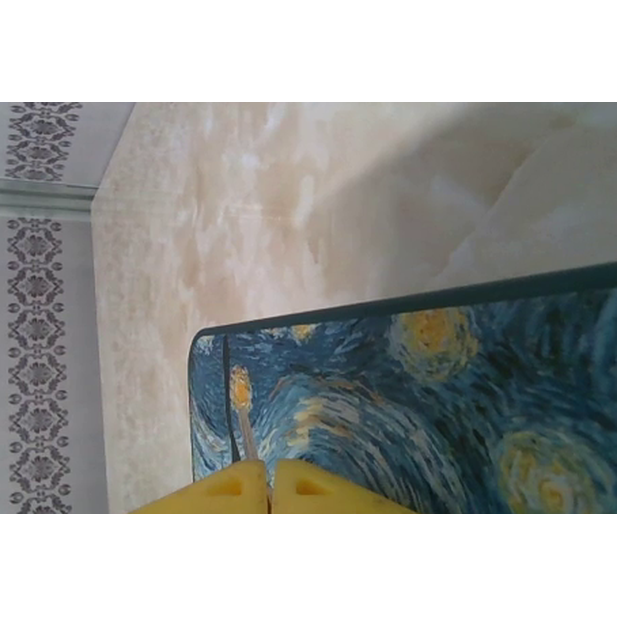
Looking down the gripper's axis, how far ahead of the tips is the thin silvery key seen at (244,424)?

4 centimetres

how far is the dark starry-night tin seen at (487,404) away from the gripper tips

4 centimetres

